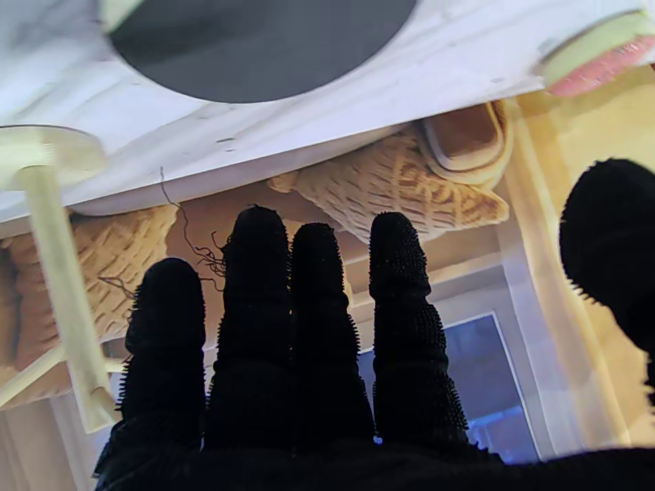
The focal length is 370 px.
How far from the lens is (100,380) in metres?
0.245

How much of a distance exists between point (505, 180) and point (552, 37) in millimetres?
238

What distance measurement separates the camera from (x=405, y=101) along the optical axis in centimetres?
36.5

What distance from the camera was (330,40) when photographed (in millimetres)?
216

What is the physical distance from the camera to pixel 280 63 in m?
0.224

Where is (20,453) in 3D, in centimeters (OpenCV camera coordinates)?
(-39.5, 26.8, 47.4)

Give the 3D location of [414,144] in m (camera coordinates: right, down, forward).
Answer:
(0.124, -0.144, 0.534)

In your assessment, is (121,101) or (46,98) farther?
(121,101)

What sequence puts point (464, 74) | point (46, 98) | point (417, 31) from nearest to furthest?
point (46, 98)
point (417, 31)
point (464, 74)

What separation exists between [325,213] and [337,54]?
0.297m

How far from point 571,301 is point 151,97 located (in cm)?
55.4

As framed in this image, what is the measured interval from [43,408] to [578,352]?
2.354 feet

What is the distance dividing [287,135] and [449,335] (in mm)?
330

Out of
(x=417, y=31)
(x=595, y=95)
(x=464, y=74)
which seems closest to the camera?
(x=417, y=31)

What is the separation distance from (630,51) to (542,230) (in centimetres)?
25.1

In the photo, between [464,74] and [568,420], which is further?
[568,420]

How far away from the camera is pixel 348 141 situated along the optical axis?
0.496 metres

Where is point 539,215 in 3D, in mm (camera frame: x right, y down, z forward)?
(296, -42, 521)

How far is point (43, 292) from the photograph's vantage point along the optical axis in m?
0.500

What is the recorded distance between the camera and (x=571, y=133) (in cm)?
54.4

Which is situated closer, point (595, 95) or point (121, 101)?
point (121, 101)

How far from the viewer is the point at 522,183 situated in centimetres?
52.8

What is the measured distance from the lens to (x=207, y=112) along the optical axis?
27.0 cm
